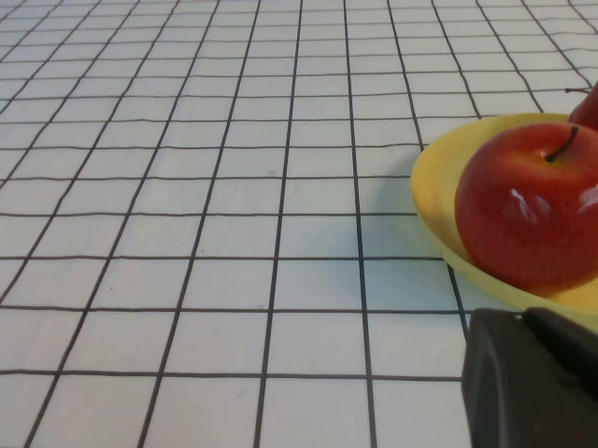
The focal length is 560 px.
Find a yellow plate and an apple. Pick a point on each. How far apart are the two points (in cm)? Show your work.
Yellow plate: pixel (441, 163), depth ≈ 36.6 cm
Apple: pixel (526, 198), depth ≈ 24.7 cm
Gap across the image ≈ 3.0 cm
Depth gap = 36.6 − 24.7 = 11.9 cm
Total distance = √(gap across the image² + depth gap²) = √(3.0² + 11.9²) = 12.3 cm
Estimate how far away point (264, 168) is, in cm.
39.3
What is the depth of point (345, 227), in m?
0.340
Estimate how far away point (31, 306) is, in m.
0.304
